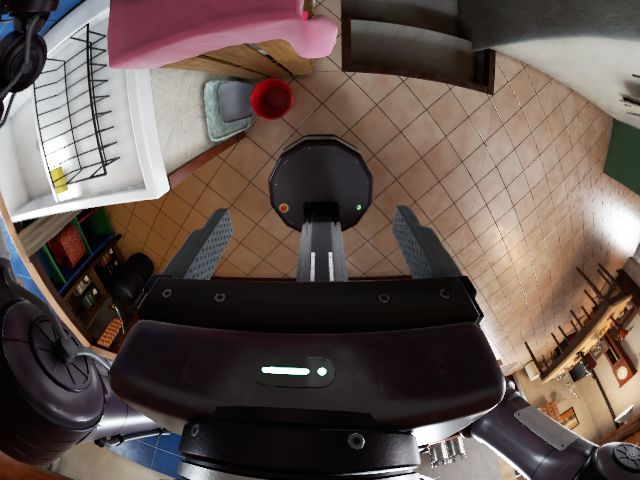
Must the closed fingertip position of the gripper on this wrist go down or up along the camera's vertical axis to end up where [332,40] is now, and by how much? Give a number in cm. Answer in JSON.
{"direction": "up", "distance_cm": 35.6}

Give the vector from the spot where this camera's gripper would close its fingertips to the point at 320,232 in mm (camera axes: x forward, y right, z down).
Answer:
(815, 8, -16)

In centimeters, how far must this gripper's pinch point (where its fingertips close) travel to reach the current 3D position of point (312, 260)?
66.3

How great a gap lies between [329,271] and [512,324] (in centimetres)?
304.1

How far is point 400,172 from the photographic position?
137.6 cm

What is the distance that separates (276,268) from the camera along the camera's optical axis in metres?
1.772

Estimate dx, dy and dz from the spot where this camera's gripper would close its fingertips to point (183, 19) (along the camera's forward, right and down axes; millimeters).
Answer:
(60, -199, -317)

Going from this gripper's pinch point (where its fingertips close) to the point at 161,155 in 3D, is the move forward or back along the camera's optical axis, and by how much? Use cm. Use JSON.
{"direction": "forward", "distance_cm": 37.0}

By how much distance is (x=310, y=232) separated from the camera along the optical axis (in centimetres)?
97.7

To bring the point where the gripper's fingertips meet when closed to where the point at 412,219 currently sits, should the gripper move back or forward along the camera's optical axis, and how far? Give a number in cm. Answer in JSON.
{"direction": "back", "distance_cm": 2.4}

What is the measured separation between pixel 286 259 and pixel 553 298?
133.25 inches

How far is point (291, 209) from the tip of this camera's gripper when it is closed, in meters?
1.080

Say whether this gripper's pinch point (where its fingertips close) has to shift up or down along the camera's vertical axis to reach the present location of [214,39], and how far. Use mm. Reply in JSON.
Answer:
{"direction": "up", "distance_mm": 314}

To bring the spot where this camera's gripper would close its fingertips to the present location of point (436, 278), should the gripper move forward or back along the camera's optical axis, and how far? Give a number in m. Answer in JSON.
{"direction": "back", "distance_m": 0.086}

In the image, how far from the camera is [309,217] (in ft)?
3.571

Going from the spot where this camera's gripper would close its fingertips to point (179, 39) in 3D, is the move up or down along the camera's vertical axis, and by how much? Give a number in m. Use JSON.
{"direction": "up", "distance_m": 0.290}

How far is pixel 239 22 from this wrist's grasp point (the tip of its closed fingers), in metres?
0.320

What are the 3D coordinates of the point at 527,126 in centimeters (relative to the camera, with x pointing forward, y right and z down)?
(113.4, 141.3, -77.3)

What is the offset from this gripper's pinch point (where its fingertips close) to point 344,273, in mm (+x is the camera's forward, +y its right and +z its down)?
(605, 83, 119)

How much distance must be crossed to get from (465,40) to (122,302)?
3014mm
